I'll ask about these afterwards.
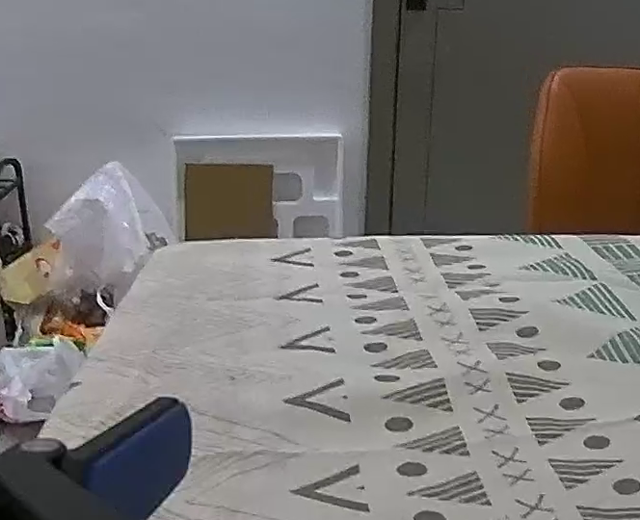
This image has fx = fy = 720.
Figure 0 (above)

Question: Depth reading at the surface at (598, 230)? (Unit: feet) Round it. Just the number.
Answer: 3

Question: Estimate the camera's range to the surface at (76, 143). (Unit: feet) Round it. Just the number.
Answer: 6

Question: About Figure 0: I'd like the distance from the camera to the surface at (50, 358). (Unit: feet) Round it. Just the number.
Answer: 5

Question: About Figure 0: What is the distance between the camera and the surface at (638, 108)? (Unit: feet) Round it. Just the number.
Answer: 3

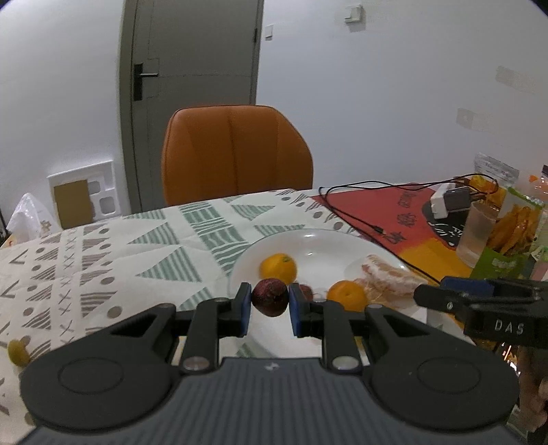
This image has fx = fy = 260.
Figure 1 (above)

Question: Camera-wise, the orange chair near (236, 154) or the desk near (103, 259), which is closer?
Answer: desk

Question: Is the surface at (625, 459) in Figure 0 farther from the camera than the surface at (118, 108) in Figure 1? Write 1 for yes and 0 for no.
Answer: 0

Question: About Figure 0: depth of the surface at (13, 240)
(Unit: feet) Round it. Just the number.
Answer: 6

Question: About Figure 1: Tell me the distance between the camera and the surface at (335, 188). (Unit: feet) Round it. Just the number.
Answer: 2

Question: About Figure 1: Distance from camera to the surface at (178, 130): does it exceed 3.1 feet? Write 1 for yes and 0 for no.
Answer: 0

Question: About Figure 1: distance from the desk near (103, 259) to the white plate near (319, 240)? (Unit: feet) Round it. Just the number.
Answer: 1

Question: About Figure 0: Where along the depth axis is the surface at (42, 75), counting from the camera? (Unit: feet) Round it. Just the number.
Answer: 6

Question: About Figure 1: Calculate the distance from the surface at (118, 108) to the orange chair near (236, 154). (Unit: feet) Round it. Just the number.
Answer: 3

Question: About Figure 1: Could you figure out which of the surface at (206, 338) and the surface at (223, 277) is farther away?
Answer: surface at (223, 277)

